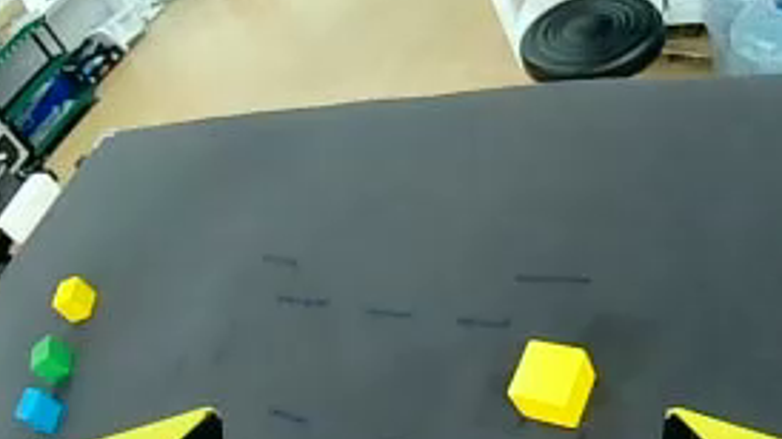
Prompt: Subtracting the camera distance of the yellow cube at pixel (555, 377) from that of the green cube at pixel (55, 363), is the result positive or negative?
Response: Positive

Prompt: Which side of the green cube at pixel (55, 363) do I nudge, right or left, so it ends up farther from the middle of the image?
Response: Right

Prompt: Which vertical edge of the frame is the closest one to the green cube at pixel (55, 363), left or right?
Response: Left

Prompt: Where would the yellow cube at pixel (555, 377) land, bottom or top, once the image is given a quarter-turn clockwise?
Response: Bottom

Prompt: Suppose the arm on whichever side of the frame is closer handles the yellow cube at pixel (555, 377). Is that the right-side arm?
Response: Yes

